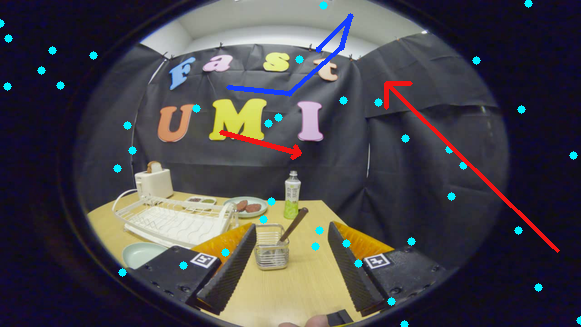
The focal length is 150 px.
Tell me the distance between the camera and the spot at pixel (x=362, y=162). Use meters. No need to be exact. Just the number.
0.93

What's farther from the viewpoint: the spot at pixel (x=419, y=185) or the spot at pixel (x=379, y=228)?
spot at pixel (x=379, y=228)

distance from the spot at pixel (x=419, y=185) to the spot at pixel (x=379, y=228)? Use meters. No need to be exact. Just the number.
0.42

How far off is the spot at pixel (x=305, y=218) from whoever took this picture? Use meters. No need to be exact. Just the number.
0.55

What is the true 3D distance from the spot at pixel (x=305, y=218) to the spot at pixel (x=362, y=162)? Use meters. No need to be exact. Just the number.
0.63

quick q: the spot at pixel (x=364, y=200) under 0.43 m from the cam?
no

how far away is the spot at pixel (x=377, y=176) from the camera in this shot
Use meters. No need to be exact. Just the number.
0.83

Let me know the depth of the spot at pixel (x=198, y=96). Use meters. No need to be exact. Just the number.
0.72

